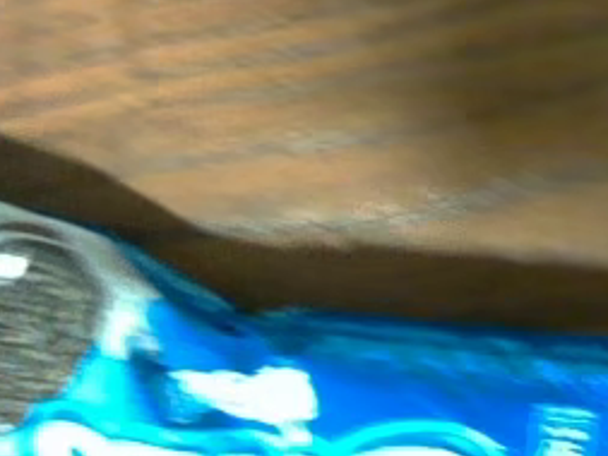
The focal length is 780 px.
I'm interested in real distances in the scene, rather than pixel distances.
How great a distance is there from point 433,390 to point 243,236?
0.174ft

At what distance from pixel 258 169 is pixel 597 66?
69 millimetres

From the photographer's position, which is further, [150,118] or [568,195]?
[150,118]

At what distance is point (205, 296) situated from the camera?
0.155 meters

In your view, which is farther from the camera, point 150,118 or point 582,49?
point 150,118

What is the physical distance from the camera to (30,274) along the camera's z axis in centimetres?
15.1

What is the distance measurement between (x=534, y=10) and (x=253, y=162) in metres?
0.062

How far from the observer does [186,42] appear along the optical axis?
6.34 inches

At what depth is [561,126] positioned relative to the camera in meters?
0.143

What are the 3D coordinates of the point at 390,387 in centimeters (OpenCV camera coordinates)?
(1.5, 2.8, 13.3)

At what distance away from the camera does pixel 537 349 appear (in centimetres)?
13.3

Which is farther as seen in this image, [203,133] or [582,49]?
[203,133]

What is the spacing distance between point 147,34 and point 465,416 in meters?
0.096

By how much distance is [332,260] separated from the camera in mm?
159

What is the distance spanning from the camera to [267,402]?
0.458 feet

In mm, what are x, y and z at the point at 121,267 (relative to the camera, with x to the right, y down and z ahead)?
(-32, 7, 152)

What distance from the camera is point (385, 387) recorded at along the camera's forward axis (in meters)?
0.133

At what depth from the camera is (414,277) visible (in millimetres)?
155

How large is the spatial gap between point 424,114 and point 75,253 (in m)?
0.069

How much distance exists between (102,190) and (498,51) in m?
0.084

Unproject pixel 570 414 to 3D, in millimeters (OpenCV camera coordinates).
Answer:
(45, 31, 125)
